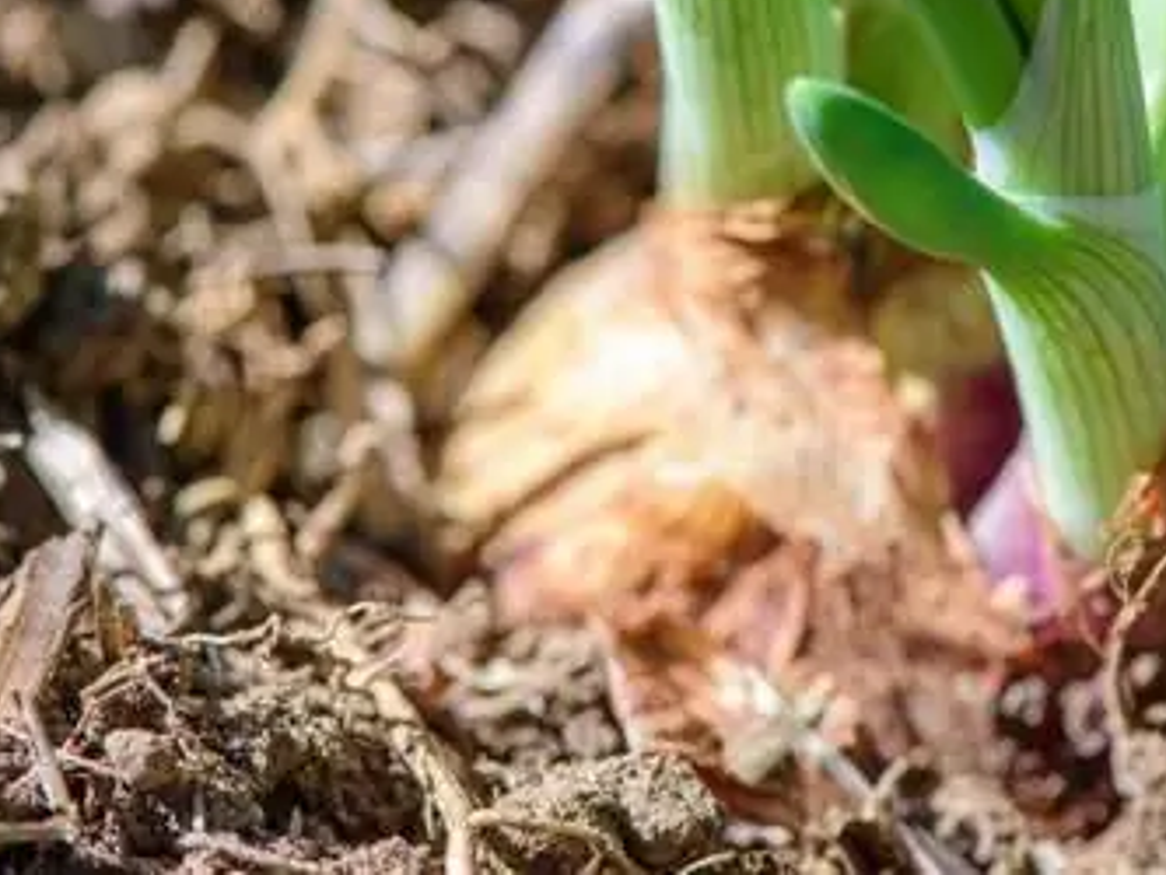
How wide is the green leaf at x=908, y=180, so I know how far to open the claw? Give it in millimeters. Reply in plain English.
It's about 9 mm across.
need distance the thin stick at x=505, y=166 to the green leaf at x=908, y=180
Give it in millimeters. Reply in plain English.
approx 122 mm
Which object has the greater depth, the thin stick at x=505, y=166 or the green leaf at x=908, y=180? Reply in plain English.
The thin stick sits farther back.
